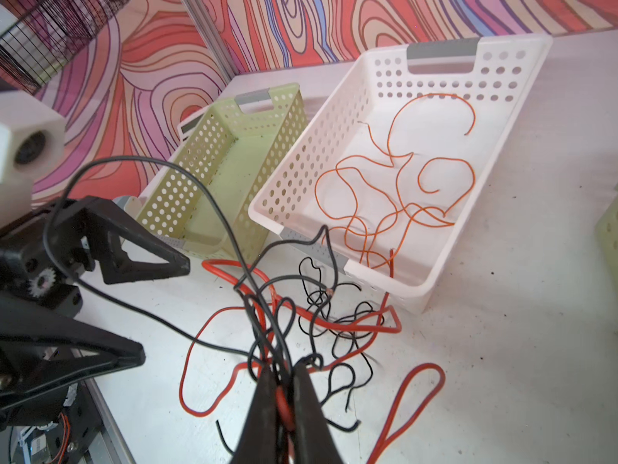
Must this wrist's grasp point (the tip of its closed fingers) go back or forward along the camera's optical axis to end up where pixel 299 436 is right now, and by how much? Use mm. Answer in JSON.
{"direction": "back", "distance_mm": 28}

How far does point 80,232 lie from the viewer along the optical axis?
167 millimetres

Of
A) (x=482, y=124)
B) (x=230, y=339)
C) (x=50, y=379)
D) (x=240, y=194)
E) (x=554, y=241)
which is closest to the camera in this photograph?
(x=50, y=379)

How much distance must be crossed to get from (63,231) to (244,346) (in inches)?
8.76

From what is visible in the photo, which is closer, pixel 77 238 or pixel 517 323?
pixel 77 238

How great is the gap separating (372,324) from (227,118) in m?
0.458

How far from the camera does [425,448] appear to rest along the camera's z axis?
0.721 ft

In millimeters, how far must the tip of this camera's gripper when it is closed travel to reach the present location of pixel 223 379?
253

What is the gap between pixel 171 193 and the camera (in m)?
0.440

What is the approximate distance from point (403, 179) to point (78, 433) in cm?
53.2

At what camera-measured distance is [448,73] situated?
35.2cm

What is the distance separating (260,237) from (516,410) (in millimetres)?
299

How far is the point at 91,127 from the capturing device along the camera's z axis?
0.540 metres

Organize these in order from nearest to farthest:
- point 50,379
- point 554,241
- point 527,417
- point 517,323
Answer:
point 50,379, point 527,417, point 517,323, point 554,241

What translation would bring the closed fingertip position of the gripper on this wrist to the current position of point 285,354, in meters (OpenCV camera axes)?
(0.002, -0.006, 0.005)

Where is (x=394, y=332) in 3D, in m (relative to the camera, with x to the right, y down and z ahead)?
(0.082, 0.092, 0.266)

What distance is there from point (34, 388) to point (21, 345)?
0.023 metres

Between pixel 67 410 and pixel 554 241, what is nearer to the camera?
pixel 554 241

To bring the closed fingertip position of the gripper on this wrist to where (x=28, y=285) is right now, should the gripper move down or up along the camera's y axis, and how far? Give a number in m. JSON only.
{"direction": "up", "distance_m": 0.021}

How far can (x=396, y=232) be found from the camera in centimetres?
31.9

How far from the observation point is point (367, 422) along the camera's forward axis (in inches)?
9.40

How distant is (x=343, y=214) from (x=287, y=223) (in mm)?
78

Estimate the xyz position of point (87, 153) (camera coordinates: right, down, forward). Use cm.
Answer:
(-51.2, -17.0, 54.6)

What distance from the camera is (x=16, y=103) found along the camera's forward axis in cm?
10.1

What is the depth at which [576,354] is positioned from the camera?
223mm

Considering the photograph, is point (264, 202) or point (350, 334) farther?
point (264, 202)

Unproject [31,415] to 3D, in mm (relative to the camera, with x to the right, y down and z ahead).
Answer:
(-366, 228, 303)
